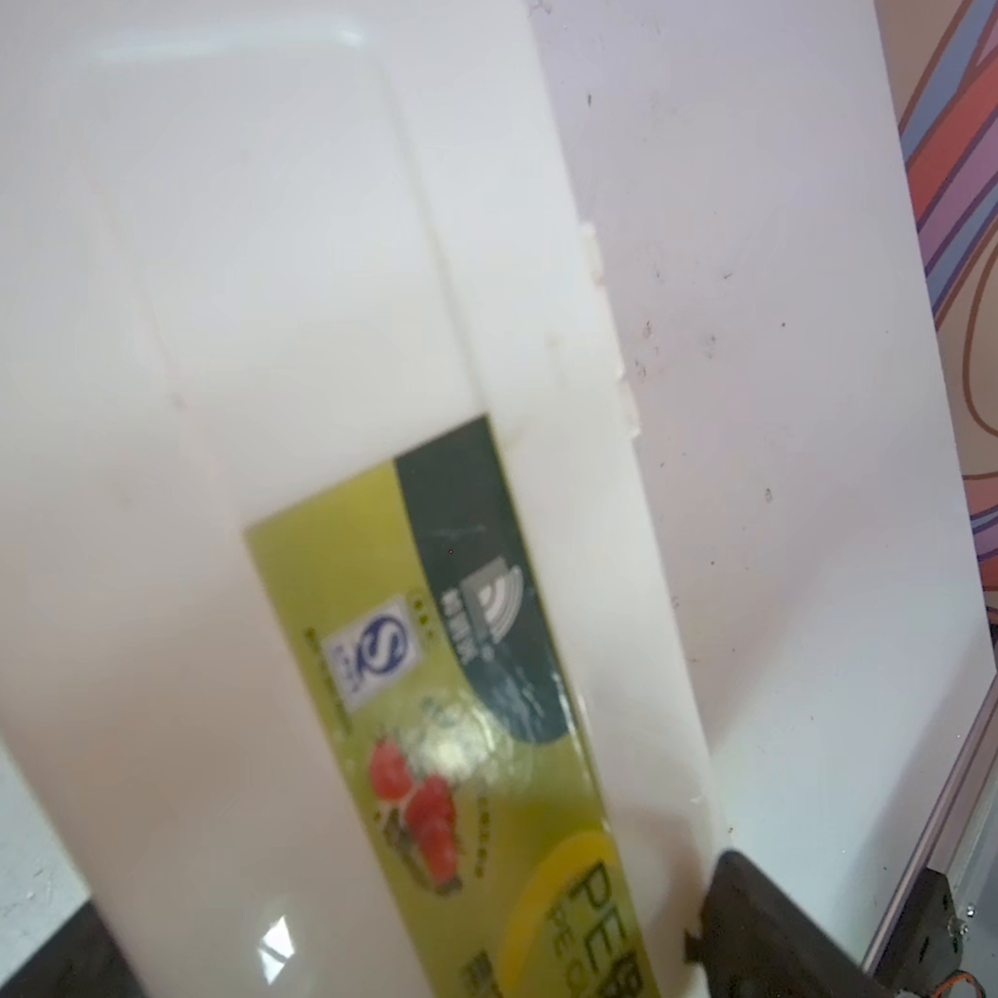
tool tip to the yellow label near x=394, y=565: 54 mm
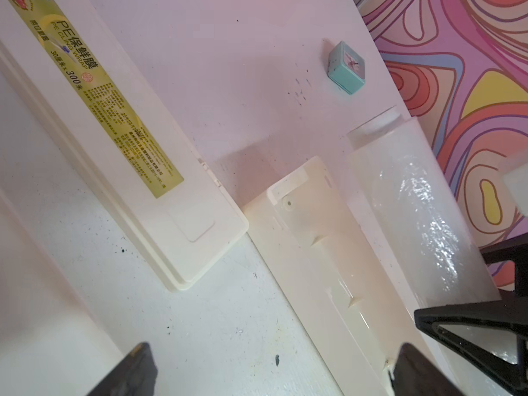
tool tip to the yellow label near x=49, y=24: 305 mm
